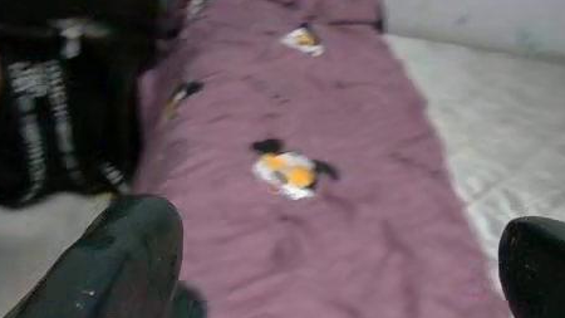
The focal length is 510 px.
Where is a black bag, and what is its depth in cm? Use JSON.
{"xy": [52, 137], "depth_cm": 105.3}
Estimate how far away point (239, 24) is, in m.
1.048
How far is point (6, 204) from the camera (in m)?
1.098
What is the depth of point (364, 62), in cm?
104.1
